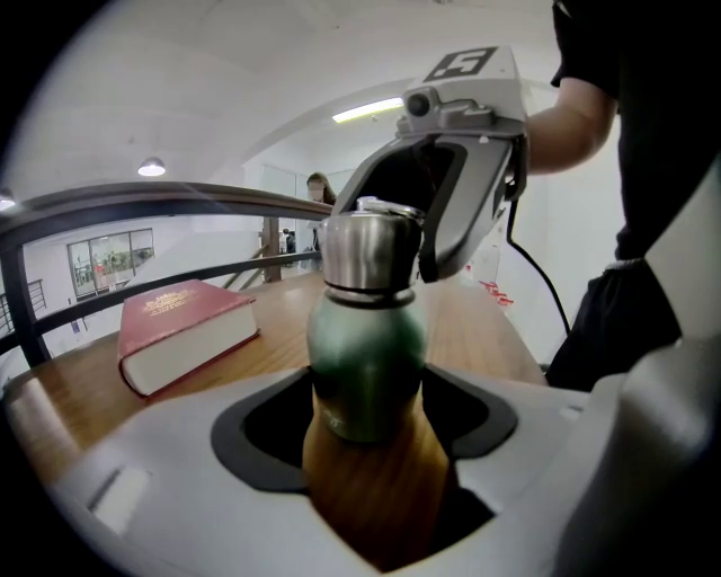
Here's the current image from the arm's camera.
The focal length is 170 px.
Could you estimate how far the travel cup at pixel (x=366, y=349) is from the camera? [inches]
3.2 inches.
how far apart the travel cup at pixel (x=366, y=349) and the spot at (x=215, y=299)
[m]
0.236 metres.
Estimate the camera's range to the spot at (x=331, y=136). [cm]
294.0 centimetres.
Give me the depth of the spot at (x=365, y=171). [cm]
10.6 centimetres.
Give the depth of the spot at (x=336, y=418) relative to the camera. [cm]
9.9 centimetres.
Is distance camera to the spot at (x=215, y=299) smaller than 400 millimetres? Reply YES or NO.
YES.
